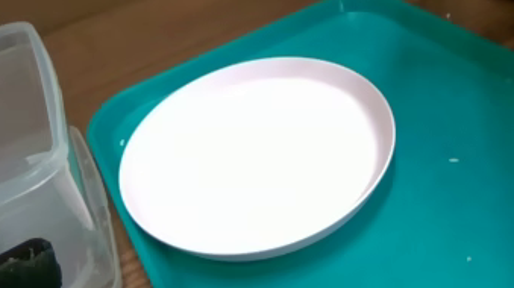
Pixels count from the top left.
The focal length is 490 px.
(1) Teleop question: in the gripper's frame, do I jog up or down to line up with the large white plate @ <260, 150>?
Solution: The gripper should go down.
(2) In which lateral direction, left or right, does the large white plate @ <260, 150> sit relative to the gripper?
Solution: Looks like left.
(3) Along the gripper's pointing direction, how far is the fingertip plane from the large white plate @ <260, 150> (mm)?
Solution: About 224 millimeters.
